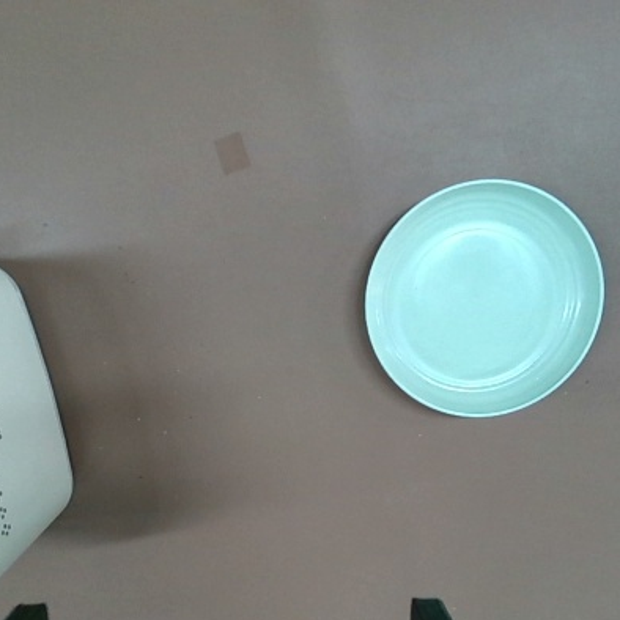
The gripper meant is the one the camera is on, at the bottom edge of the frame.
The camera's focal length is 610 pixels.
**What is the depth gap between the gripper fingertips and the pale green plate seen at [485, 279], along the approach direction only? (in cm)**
Looks like 37.1cm.

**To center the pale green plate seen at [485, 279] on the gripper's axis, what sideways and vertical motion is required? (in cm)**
Shift 19.3cm to the right and 12.0cm up.

